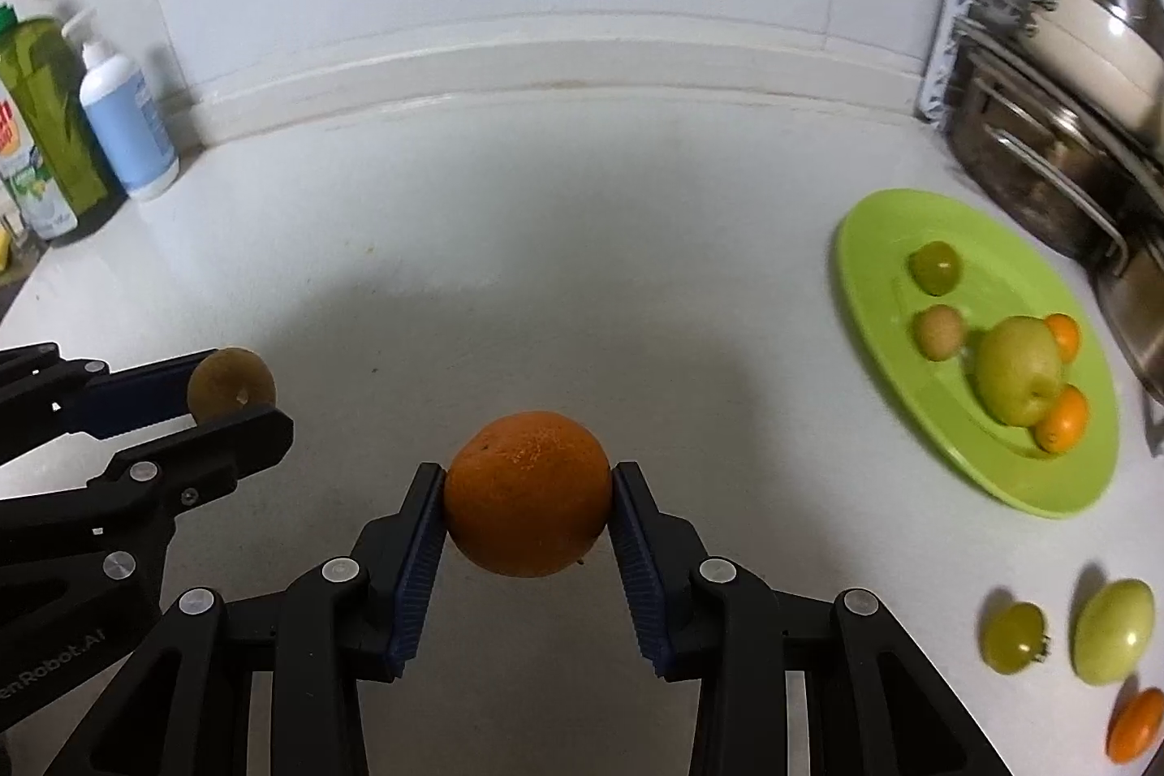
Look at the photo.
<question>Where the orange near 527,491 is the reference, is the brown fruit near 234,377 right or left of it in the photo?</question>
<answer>left</answer>
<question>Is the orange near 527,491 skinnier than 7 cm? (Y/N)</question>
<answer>Y</answer>
